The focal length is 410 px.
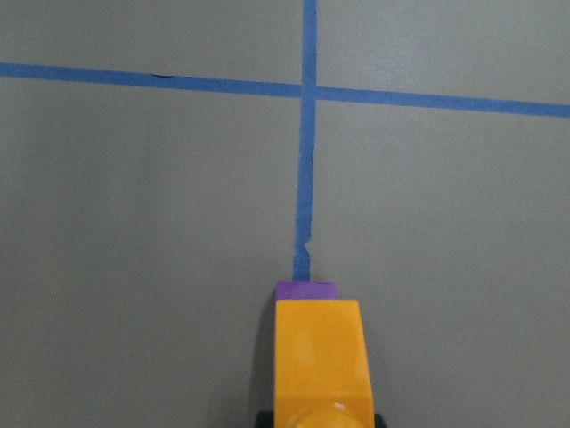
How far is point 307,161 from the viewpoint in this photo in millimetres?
257

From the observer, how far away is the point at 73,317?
22.1 cm

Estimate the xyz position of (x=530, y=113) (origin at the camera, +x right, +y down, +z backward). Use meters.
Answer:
(0.165, -0.067, -0.277)

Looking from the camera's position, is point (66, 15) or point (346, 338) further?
point (66, 15)

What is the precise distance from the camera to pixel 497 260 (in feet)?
0.80

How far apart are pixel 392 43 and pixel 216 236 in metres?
0.18

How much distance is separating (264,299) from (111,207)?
0.10 meters

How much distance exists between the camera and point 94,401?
20.9cm

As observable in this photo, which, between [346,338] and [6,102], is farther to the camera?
[6,102]

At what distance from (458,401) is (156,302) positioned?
0.17 meters

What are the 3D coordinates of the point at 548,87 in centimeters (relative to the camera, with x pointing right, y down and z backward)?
(18.2, -8.7, -28.5)

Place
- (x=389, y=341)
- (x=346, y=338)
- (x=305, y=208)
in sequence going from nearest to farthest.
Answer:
(x=346, y=338) < (x=389, y=341) < (x=305, y=208)

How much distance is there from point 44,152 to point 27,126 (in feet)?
0.07

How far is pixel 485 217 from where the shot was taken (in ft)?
0.83

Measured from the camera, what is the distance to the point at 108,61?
269 millimetres

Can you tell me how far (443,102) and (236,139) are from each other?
0.14 metres

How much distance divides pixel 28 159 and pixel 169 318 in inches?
5.10

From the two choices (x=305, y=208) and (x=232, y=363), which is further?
(x=305, y=208)

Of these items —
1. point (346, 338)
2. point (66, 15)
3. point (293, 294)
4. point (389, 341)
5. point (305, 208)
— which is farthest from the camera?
point (66, 15)

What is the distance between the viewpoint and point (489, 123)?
0.896ft

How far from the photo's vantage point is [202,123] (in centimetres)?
26.0

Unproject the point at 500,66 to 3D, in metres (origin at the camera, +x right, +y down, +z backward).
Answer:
(0.150, -0.102, -0.287)

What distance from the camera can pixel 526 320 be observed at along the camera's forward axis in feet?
0.77
